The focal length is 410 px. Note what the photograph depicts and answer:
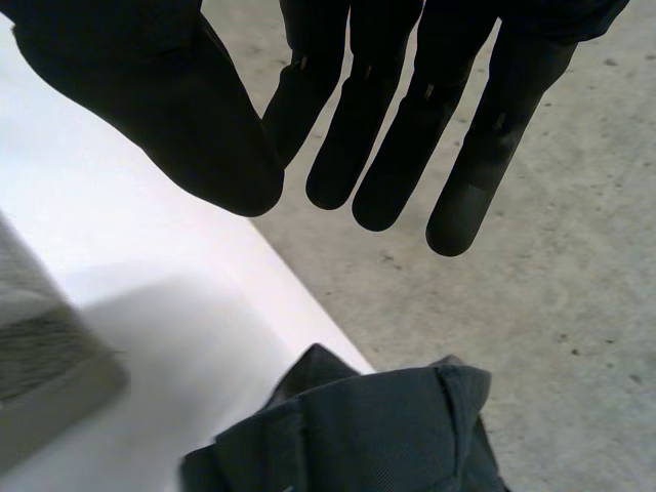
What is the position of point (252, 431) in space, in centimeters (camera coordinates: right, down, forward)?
(-2.4, 6.4, 13.6)

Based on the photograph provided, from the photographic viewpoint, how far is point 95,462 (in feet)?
0.518

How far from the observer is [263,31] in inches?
21.35

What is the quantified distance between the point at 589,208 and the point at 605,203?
17mm

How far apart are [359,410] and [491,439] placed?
509 millimetres

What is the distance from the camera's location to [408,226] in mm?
522

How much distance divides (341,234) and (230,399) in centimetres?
31.7

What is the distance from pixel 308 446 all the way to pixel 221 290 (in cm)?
23.6

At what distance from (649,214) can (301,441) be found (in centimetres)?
52.6

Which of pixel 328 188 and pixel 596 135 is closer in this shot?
pixel 328 188

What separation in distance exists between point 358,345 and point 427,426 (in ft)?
1.414

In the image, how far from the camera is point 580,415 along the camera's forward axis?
1.661 ft

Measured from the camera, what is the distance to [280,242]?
1.801 ft

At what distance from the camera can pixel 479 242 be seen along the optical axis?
0.509 metres

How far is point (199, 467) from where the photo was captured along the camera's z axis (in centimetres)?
16.6

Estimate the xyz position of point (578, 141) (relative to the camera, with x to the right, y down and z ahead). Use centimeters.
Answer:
(30.0, -11.9, 47.2)

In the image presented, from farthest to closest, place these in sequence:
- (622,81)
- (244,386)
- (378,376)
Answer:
(622,81) > (244,386) > (378,376)

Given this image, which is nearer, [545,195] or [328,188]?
[328,188]

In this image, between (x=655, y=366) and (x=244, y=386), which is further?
(x=655, y=366)

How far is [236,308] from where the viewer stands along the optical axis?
0.339 metres

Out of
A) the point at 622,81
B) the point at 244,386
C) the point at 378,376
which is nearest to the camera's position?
the point at 378,376

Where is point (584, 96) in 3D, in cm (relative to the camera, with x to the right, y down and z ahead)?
(30.4, -17.0, 46.7)

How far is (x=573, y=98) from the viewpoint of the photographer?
47.0 cm
